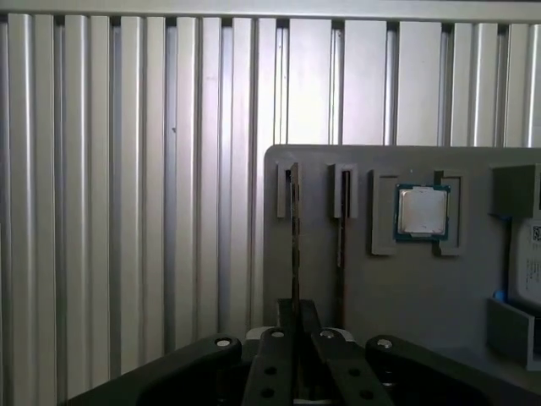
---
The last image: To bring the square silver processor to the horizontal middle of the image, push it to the left.
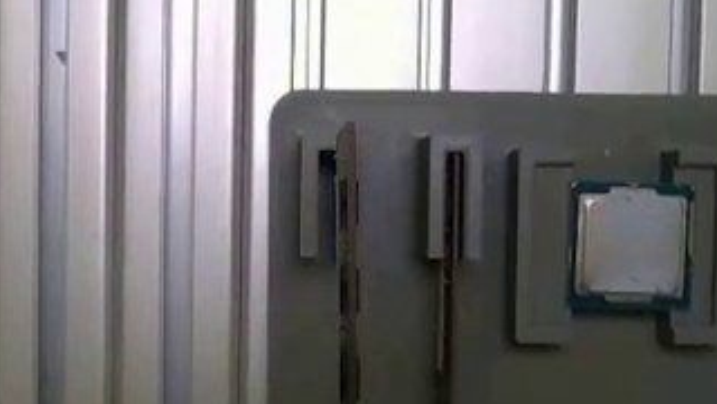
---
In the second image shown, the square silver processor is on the right.
